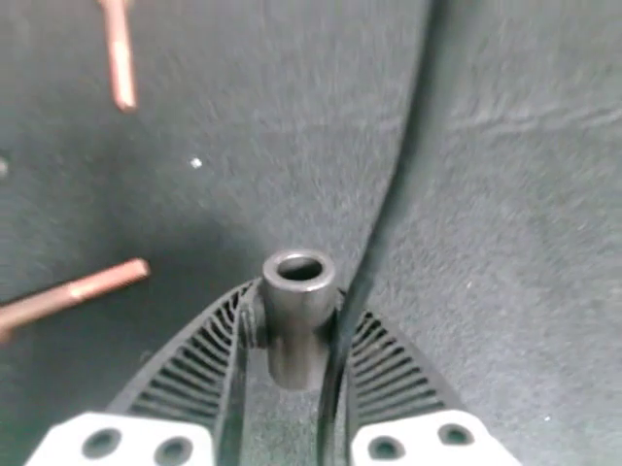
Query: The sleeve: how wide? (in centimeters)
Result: around 1.8 cm
